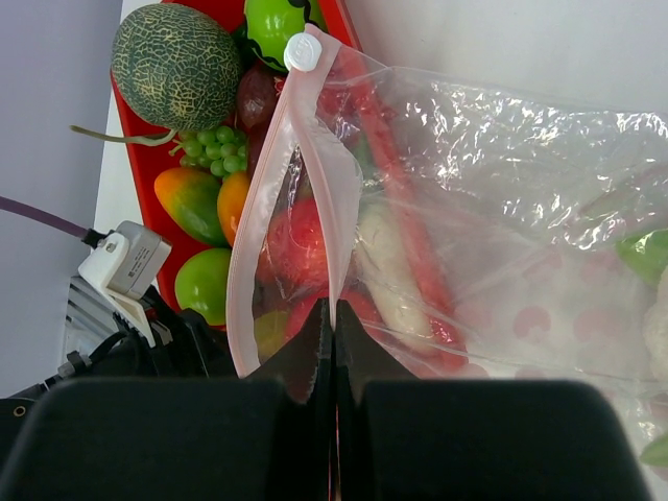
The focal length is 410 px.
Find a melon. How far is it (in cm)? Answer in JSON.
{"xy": [177, 70], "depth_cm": 35.3}
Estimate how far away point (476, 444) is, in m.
0.03
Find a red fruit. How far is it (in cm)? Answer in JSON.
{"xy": [365, 310], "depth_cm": 32.1}
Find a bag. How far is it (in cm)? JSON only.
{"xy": [470, 213], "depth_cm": 32.0}
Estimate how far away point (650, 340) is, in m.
0.27
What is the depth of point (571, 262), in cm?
29.2
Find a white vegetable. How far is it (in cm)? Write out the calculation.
Position in the image: (379, 251)
Edge pixels: (365, 210), (412, 349)
Apparent span = √((412 - 365)² + (349 - 210)²) = 147 px
Physical span ≈ 11.4 cm
Depth = focal length · physical span / apparent span = 410 · 11.4 / 147 = 31.8 cm
